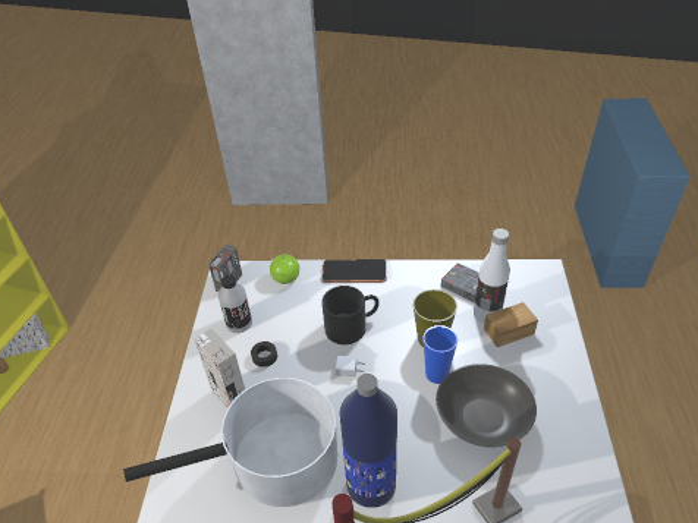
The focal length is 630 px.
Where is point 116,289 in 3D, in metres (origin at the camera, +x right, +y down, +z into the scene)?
(-1.026, 0.122, 2.712)

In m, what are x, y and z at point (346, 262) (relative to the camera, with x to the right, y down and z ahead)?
(-0.006, 0.004, 1.518)

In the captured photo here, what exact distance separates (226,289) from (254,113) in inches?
63.54

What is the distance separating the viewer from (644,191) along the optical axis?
88.95 inches

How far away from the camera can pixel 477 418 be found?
1195 mm

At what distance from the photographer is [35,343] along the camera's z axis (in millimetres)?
2438

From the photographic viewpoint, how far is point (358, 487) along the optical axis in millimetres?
1034

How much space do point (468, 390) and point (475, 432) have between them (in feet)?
0.301

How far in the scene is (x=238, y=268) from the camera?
4.882 ft

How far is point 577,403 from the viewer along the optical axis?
121.6cm

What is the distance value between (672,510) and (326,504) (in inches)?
53.23

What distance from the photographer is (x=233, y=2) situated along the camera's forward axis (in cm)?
242.6

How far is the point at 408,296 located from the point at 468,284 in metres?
0.136

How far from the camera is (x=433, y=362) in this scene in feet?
3.964

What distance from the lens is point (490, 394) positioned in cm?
123.0

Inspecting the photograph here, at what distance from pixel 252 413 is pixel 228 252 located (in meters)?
0.420

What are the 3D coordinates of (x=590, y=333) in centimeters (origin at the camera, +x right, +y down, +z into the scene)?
(91.4, 27.4, 242.7)

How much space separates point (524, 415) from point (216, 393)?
598 mm
